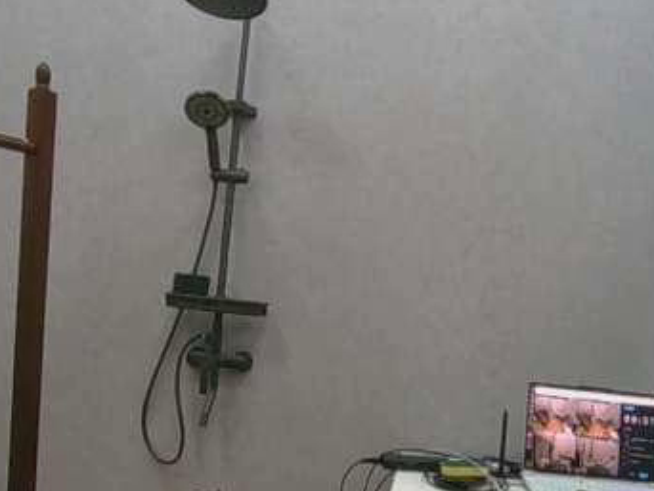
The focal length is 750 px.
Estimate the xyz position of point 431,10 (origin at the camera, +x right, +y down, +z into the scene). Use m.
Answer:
(0.295, -0.653, 2.173)

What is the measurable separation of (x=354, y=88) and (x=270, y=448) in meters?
1.069

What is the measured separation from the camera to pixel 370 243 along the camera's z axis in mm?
2166

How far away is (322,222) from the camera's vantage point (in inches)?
86.30

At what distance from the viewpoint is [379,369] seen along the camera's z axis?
2.140 m

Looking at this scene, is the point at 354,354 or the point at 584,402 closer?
the point at 584,402

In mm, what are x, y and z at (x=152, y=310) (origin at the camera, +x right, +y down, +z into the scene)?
(-519, 197, 2261)

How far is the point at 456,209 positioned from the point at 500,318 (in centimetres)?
33.2

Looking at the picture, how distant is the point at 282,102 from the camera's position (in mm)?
2231

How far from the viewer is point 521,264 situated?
209.1 centimetres

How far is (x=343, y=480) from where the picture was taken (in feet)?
6.930

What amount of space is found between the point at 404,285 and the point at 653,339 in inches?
27.80

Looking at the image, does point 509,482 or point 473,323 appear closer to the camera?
point 509,482

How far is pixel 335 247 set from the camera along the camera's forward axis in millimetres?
2181

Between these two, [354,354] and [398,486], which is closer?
[398,486]

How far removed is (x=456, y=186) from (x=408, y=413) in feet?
2.172

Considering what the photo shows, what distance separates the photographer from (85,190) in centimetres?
231.5

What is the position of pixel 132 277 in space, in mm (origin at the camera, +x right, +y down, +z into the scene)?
(-577, 101, 2276)

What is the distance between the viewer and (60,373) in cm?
229.7

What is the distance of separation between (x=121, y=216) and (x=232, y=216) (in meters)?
0.339

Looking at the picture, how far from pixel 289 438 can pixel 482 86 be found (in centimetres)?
114.7
